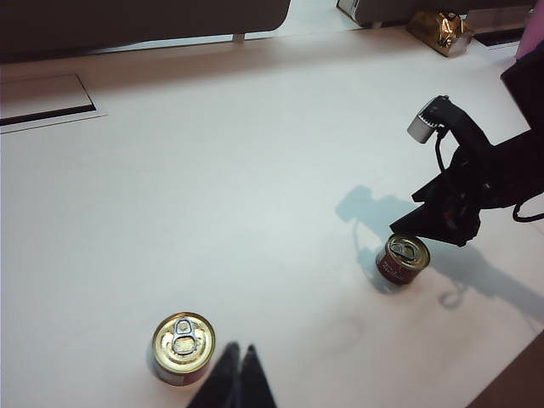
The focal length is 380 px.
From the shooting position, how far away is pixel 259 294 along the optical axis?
0.423 metres

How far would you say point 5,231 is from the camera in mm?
402

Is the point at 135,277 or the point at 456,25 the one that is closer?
the point at 135,277

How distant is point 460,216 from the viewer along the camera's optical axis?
0.367m

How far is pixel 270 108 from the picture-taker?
65.3 centimetres

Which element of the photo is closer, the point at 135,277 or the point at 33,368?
the point at 33,368

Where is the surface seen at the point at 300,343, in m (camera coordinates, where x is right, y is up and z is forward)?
(0.022, -0.143, 0.398)

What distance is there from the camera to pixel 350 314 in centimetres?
43.4

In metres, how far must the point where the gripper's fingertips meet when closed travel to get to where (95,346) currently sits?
0.315

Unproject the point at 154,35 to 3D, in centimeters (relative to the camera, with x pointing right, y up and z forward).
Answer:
(-20.8, 28.3, 64.7)

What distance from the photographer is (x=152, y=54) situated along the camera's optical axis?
67.1 centimetres

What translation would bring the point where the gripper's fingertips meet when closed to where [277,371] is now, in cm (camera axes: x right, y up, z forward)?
(0.8, -12.4, 28.0)

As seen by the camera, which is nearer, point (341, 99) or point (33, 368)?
point (33, 368)

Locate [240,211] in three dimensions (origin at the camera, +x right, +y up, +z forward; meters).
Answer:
(-0.049, -0.008, 0.493)

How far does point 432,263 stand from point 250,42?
55.2 centimetres

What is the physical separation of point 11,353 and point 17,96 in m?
0.365

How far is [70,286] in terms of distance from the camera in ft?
1.251

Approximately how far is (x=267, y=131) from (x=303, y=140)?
0.059 meters

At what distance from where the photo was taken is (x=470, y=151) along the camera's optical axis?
1.261 ft

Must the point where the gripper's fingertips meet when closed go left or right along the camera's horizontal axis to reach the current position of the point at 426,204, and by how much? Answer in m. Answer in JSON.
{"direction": "right", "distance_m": 0.160}

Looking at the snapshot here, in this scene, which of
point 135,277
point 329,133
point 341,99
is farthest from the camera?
point 341,99

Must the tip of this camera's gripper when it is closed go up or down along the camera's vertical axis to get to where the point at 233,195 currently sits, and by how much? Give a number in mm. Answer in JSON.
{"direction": "up", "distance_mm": 50}

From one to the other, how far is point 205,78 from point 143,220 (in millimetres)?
319

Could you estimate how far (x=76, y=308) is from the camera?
0.369m

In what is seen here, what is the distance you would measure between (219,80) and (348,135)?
0.242 metres

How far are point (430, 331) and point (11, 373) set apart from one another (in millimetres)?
416

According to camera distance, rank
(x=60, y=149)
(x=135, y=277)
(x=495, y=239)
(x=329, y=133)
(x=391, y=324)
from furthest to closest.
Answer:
(x=329, y=133) → (x=495, y=239) → (x=60, y=149) → (x=391, y=324) → (x=135, y=277)
